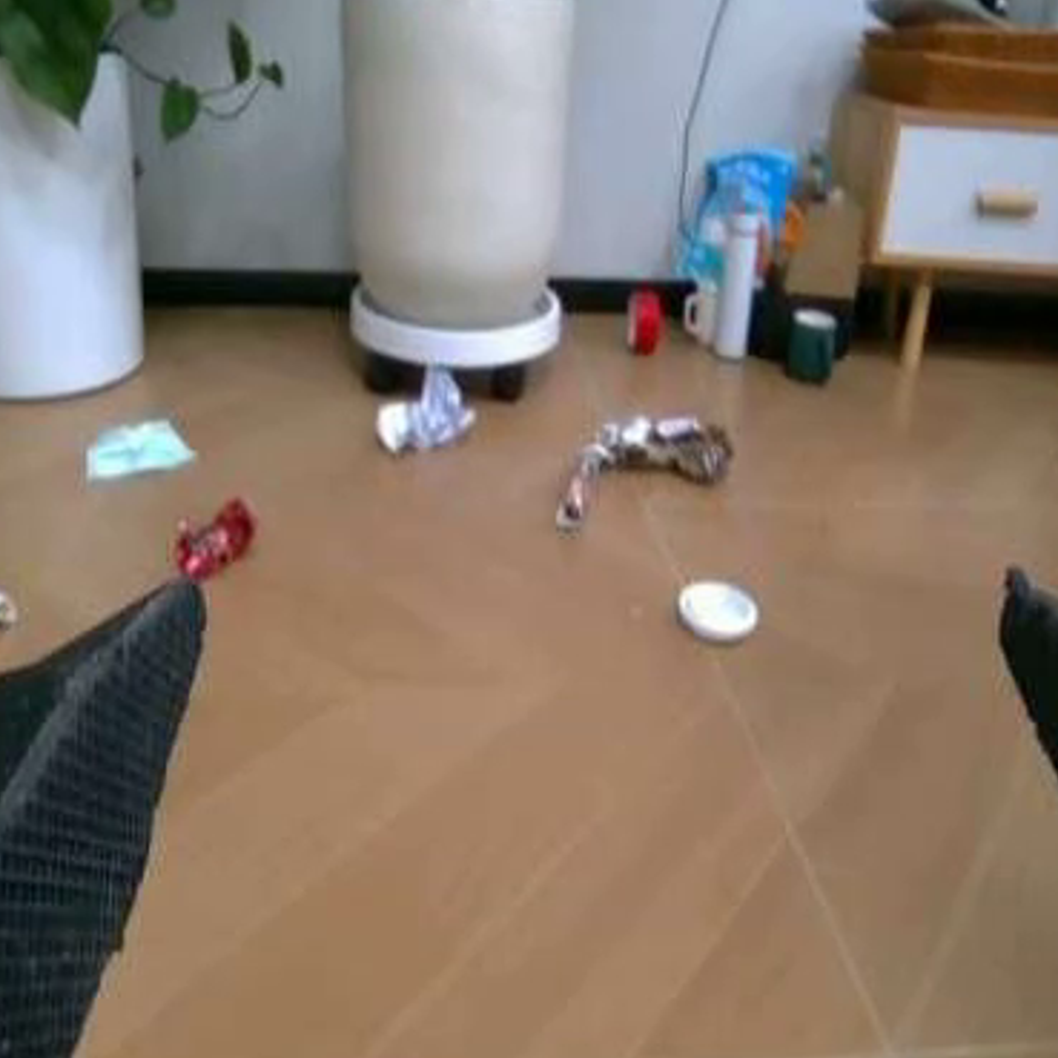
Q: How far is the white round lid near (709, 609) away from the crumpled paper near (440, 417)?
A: 55.5 cm
